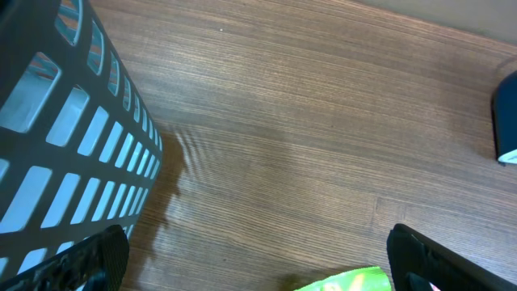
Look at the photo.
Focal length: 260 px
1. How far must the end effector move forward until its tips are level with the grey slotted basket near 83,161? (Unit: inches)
2.1 in
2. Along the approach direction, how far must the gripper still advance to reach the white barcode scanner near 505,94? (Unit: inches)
10.5 in
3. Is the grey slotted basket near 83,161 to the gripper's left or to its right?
left
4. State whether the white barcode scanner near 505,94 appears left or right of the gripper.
right
